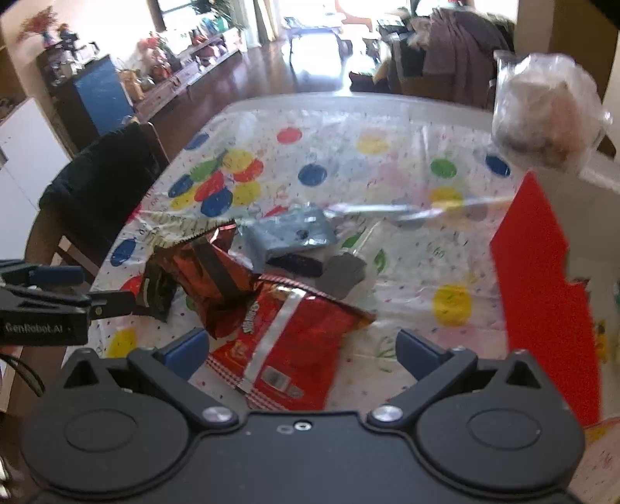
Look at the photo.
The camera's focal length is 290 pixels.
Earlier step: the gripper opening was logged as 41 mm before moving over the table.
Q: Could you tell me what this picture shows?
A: A black robot gripper is held over a table with a colourful dotted cover, where several crumpled wrappers and packets lie, with a living space in the background.
Q: Find the depth of the spot at (326, 249). (Unit: centimetres) No need to be exact.
A: 28 centimetres.
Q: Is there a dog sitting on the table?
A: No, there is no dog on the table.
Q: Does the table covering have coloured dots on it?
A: Yes, it does.
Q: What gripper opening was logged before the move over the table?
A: The logged gripper opening was 41 mm.
Q: What's the distance between the red chip bag at pixel (287, 349) and the red box at pixel (543, 279) in centimetres? No need to be exact.
A: 21 centimetres.
Q: More than 40 centimetres between the camera and the grey-blue pouch at pixel (291, 235)?
A: No.
Q: Depth to the red box at pixel (543, 279), please. (Unit: centimetres) No need to be exact.
A: 16 centimetres.
